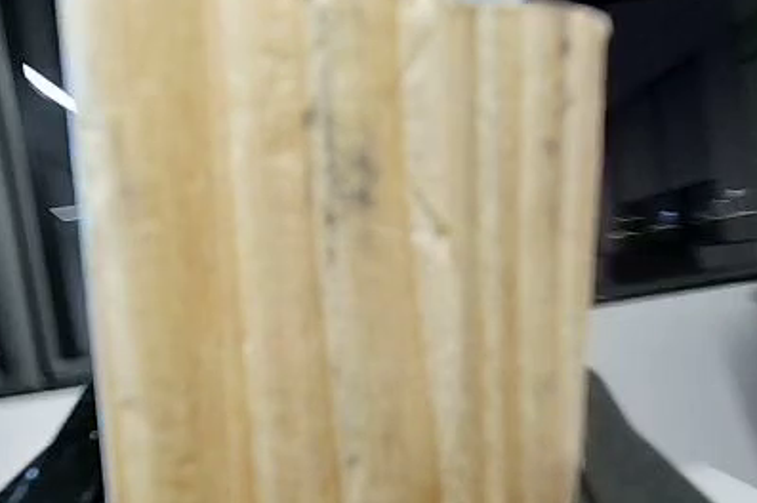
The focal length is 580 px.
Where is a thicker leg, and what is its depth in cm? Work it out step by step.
Location: (340, 298)
Edge pixels: (92, 331), (584, 331)
Size in pixels = 584 − 92 = 492 px
True size ≈ 5.1 cm
Depth = focal length × true size ÷ size in pixels = 580 × 5.1 ÷ 492 = 6.0 cm
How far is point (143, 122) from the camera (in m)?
0.056
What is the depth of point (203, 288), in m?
0.058
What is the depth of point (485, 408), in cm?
6.1
